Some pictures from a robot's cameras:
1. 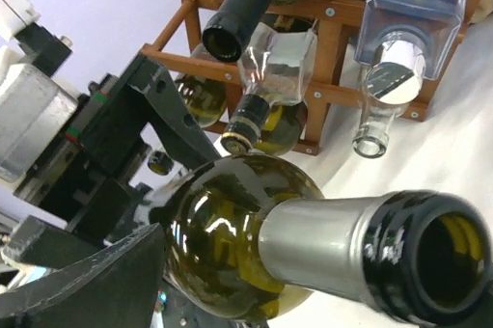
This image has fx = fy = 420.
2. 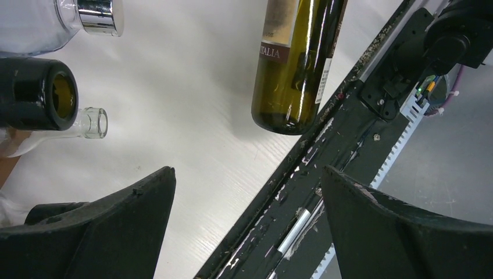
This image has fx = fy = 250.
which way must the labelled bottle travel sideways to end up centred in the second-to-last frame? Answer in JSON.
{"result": "left"}

